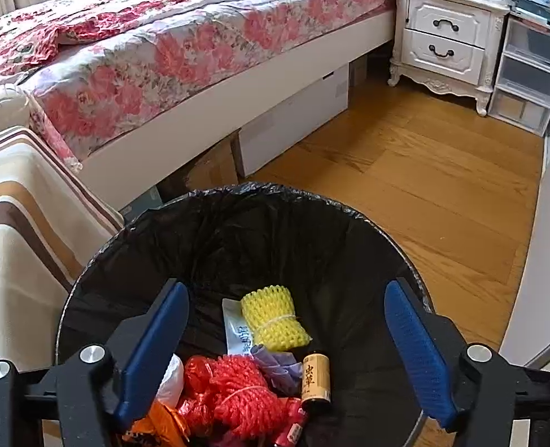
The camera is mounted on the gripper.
### Let me know the depth of the spot at (18, 254). (in meters) Roughly is fine.
0.21

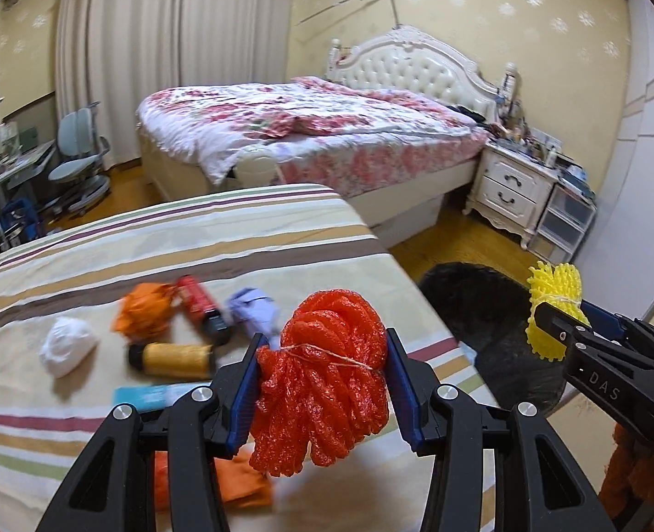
### Let me know the depth of the spot at (360, 227). (in meters) Roughly is fine.
0.35

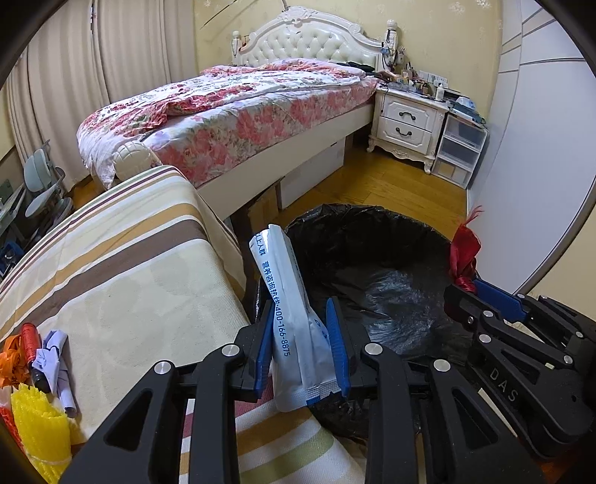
### Let me know the depth of the spot at (420, 273). (in meters) Roughly is fine.
0.30

